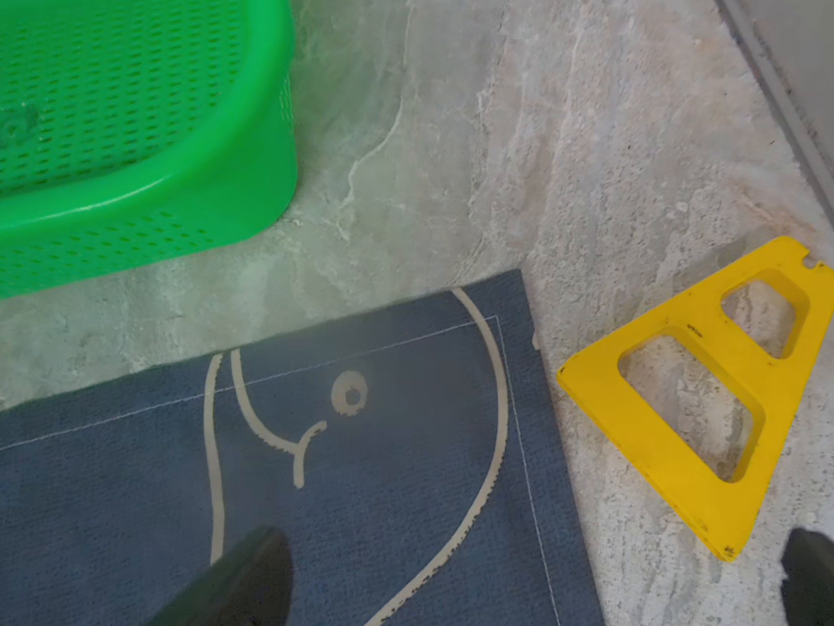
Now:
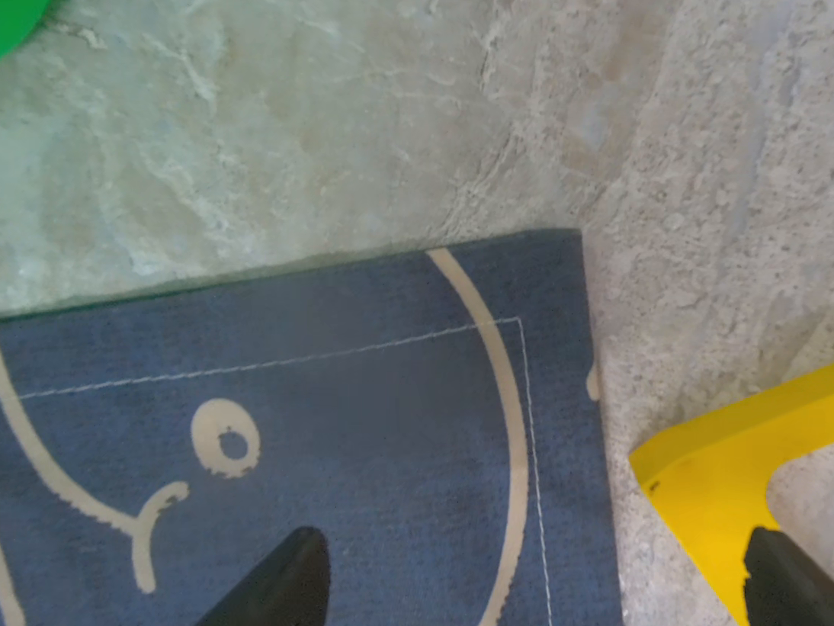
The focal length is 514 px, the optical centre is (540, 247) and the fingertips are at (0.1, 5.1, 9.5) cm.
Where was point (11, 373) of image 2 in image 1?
[243, 372]
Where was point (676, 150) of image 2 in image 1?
[558, 234]
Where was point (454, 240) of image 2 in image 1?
[460, 284]
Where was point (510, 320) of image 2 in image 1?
[491, 317]
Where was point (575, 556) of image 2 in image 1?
[537, 434]
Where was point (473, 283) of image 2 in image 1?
[472, 301]
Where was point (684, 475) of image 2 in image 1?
[577, 363]
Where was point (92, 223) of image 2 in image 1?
[288, 298]
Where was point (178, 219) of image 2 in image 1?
[329, 291]
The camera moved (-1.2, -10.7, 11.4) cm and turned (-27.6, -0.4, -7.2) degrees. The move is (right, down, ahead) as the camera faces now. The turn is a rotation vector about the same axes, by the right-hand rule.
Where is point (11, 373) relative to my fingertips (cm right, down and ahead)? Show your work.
Same point in image 1: (243, 372)
Lens distortion: small
Without the rotation = (243, 372) rotated by (27.6, 0.4, 7.2) degrees = (245, 81)
Parallax in y = 81 − 373 = -292 px
Pixels from centre = 81 − 247 = -166 px
Depth = (focal length × move down − pixels from centre × move ahead) ÷ parallax = (514 × (-10.7) − (-166) × 11.4) ÷ (-292) = (-5499.8 − (-1892.4)) ÷ (-292) = -3607.4 ÷ (-292) = 12.4 cm
Right of the camera ≈ -12.8 cm
Down from the camera ≈ 2.8 cm
Offset = (right, down, depth) − fingertips = (-12.8, 2.8, 12.4) − (0.1, 5.1, 9.5) = (-12.9, -2.3, 2.9) cm
Is that point where the fingertips would close? no
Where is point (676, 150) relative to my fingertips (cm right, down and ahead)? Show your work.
Same point in image 1: (558, 234)
Lens distortion: small
Without the rotation = (558, 234) rotated by (27.6, 0.4, 7.2) degrees = (584, -35)
Parallax in y = -35 − 150 = -185 px
Pixels from centre = -35 − 247 = -282 px
Depth = (focal length × move down − pixels from centre × move ahead) ÷ parallax = (514 × (-10.7) − (-282) × 11.4) ÷ (-185) = (-5499.8 − (-3214.8)) ÷ (-185) = -2285 ÷ (-185) = 12.4 cm
Right of the camera = (x − centre x) × depth ÷ focal length = (676 − 540) × 12.4 ÷ 514 = 3.3 cm
Down from the camera = (y − centre y) × depth ÷ focal length = (150 − 247) × 12.4 ÷ 514 = -2.3 cm
Offset = (right, down, depth) − fingertips = (3.3, -2.3, 12.4) − (0.1, 5.1, 9.5) = (3.2, -7.4, 2.9) cm
Is that point where the fingertips would close? no
